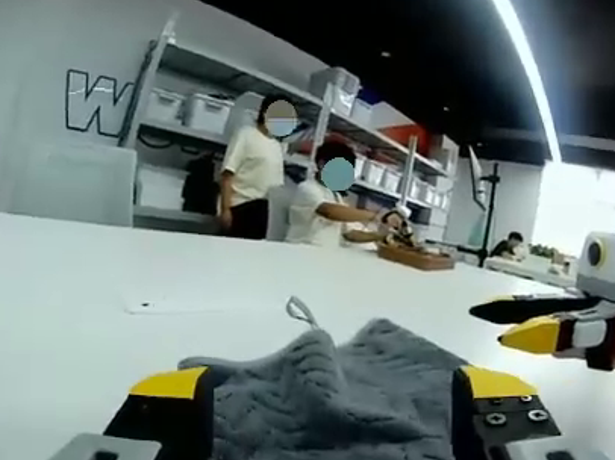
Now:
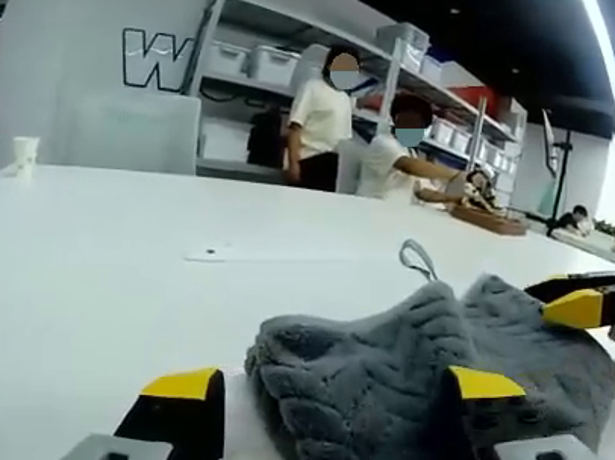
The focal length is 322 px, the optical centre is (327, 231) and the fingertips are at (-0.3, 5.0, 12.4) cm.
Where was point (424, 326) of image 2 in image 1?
[300, 363]
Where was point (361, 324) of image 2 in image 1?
[253, 363]
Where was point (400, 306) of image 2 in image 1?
[285, 349]
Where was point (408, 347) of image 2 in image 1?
[289, 379]
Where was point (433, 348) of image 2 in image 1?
[304, 380]
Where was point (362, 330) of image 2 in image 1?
[254, 367]
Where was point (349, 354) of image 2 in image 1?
[240, 384]
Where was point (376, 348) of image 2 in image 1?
[264, 380]
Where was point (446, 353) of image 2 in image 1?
[311, 383]
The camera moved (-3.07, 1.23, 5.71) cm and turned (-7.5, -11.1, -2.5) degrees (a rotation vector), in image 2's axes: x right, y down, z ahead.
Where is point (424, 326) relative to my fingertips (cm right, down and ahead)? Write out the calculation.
Match in image 1: (300, 363)
Lens distortion: too large to triangulate
Depth by eye ≈ 15.3 cm
Right of the camera ≈ 4.9 cm
Down from the camera ≈ 4.8 cm
Offset = (right, down, depth) - fingertips = (4.9, 4.8, 15.3) - (-0.3, 5.0, 12.4) = (5.2, -0.2, 2.9) cm
Would closing now pinch that exact spot? no
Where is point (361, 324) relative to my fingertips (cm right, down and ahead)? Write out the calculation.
Match in image 1: (253, 363)
Lens distortion: too large to triangulate
Depth by eye ≈ 16.4 cm
Right of the camera ≈ 1.8 cm
Down from the camera ≈ 4.9 cm
Offset = (right, down, depth) - fingertips = (1.8, 4.9, 16.4) - (-0.3, 5.0, 12.4) = (2.1, -0.1, 4.0) cm
Would closing now pinch that exact spot? no
